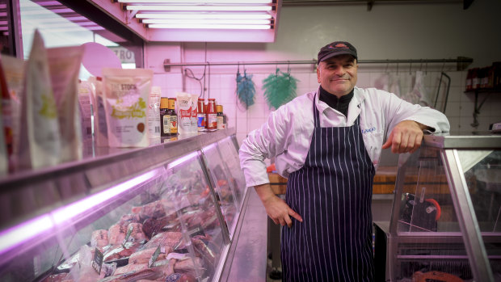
The distance from the camera to the spot at pixel [7, 216] is 0.66 metres.
Of the spot at pixel [441, 22] and the plastic-wrapped meat located at [164, 240], the one in front from the camera's view is the plastic-wrapped meat located at [164, 240].
Weighing the fluorescent light tube located at [195, 8] against the bottle of sauce located at [165, 117] for camera distance, the nearer is the bottle of sauce.
